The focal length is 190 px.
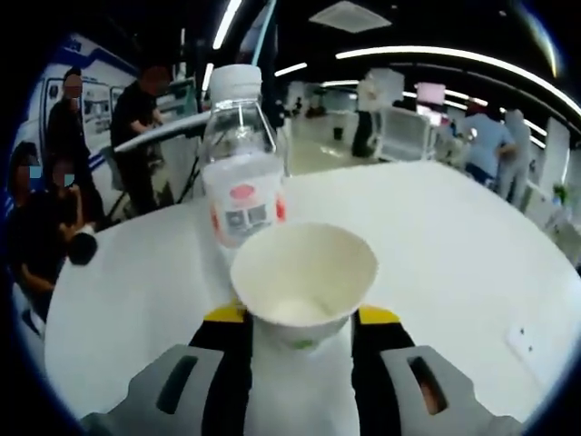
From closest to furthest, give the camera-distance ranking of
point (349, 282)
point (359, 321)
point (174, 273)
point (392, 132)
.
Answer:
point (359, 321)
point (349, 282)
point (174, 273)
point (392, 132)

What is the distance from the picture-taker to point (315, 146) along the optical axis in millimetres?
3679

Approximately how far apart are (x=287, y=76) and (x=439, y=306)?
216.04 inches

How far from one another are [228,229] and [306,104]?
5.05m

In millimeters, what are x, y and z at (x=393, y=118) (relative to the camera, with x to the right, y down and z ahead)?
(827, -909, 1375)

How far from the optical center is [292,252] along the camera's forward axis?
120 mm

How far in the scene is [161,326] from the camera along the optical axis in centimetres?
12.3

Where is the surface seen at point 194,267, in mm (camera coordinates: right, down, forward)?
(-117, 51, 189)

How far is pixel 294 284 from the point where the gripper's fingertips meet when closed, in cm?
2.1

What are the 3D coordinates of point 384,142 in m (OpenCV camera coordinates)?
(0.780, -0.732, 1.543)

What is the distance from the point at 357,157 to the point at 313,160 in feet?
2.73

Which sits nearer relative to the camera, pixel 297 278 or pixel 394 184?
pixel 297 278

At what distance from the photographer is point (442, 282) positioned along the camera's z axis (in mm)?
167

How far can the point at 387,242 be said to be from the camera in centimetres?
22.7

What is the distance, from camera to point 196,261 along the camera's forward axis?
7.73 inches

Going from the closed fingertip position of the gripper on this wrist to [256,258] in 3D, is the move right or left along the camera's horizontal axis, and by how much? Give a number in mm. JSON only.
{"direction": "left", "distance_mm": 36}

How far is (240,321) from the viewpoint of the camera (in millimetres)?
81

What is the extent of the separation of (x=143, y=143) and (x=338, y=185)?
36.1 cm

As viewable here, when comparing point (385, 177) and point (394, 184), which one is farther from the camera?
point (385, 177)

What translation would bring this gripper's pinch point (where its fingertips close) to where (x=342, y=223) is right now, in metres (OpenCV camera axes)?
(0.048, -0.052, 0.133)

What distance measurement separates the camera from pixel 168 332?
12.0cm

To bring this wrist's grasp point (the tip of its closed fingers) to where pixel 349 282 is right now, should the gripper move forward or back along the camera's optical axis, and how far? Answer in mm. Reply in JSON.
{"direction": "back", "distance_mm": 23}

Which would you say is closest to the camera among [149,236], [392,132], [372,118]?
[149,236]

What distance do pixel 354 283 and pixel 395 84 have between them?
4673 millimetres

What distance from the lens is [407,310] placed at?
0.482 feet

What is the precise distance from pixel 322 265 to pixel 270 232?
0.125ft

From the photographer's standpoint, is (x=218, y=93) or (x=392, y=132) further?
(x=392, y=132)
